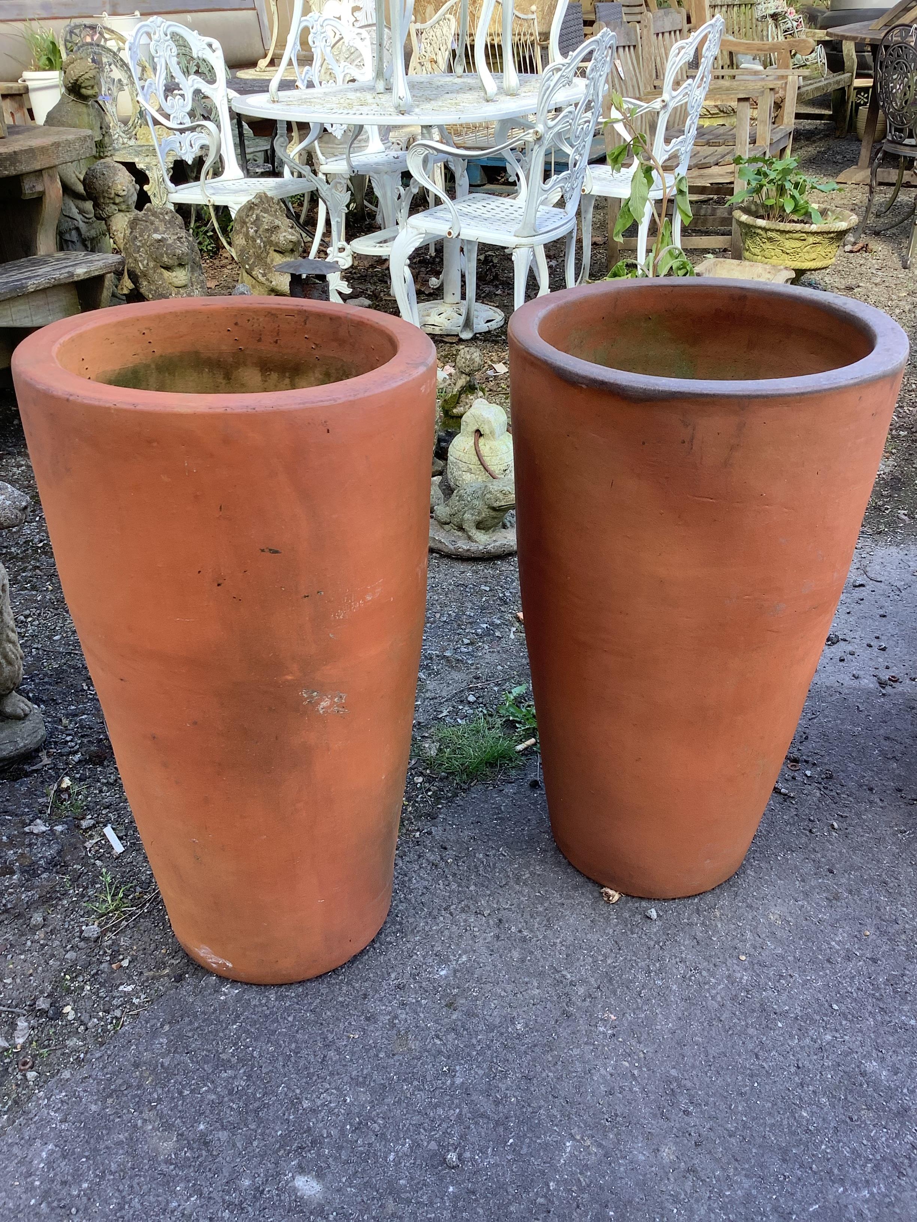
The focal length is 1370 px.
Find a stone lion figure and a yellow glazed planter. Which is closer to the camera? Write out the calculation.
Stone lion figure: at (264, 245), depth ≈ 365.7 cm
Yellow glazed planter: at (793, 240), depth ≈ 405.4 cm
Comparison: 365.7 < 405.4
Closer: stone lion figure
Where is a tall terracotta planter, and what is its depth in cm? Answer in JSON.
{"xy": [248, 600], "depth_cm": 189.2}
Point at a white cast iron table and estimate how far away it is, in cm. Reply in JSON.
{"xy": [430, 120], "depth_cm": 331.9}
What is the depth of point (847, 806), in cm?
241.2
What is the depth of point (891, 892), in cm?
227.7
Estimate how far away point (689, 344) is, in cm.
228.5
